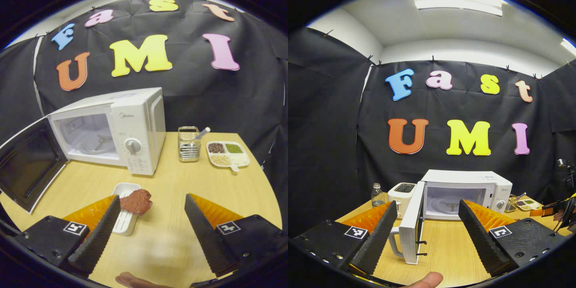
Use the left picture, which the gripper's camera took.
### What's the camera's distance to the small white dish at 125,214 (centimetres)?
About 23.9 cm from the camera.

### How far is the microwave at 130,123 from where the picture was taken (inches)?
11.5 in or so.

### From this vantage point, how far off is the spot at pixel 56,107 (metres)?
I'd estimate 0.763 m.

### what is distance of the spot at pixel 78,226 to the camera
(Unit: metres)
I'd say 0.065 m.

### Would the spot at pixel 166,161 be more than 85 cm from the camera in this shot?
No.

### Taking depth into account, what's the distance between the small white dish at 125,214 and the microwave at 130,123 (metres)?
About 0.235 m.

